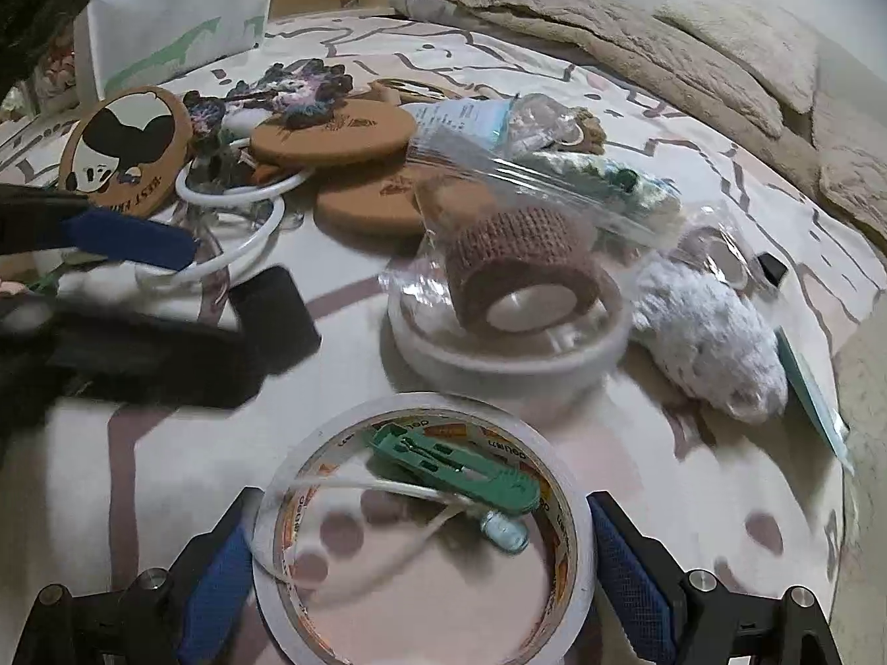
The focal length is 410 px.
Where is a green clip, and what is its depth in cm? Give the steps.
Location: (448, 468)
Opposite edges: (371, 441), (539, 498)
Apparent size = √((539 − 371)² + (498 − 441)²) = 177 px
Real size ≈ 5.0 cm
Distance from the camera = focal length × real size ÷ apparent size = 410 × 5.0 ÷ 177 = 11.6 cm
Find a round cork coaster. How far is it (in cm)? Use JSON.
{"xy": [360, 132], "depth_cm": 18.4}
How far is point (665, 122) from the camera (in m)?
0.38
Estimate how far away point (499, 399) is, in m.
0.12
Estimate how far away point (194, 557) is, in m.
0.07
